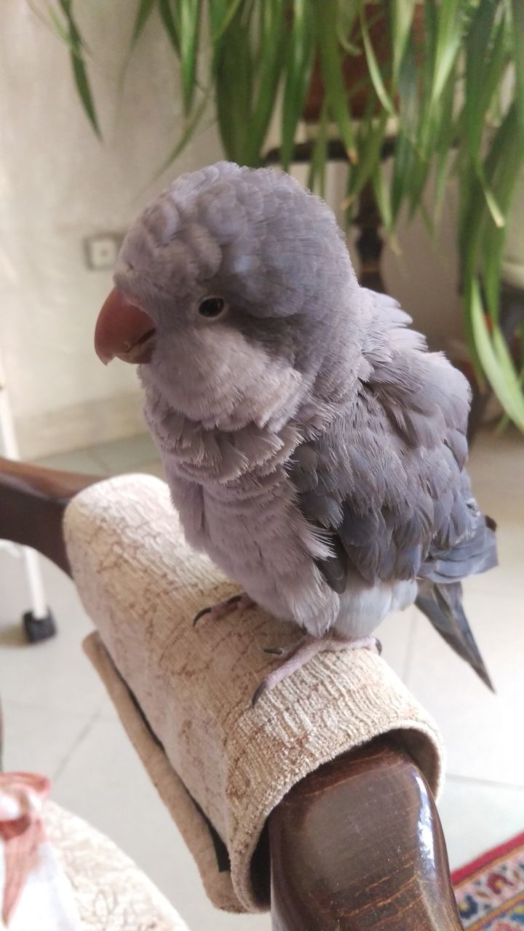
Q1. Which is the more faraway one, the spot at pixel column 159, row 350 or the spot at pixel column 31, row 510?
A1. The spot at pixel column 31, row 510

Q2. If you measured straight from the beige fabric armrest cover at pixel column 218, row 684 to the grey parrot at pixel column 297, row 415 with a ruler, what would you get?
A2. Approx. 11.3 cm

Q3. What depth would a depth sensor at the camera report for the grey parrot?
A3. Approx. 37.7 cm

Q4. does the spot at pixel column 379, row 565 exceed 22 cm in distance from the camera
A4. Yep

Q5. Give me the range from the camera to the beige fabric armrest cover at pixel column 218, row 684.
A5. Approx. 40.3 cm

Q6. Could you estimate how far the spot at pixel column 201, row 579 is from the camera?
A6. Approx. 46.5 cm

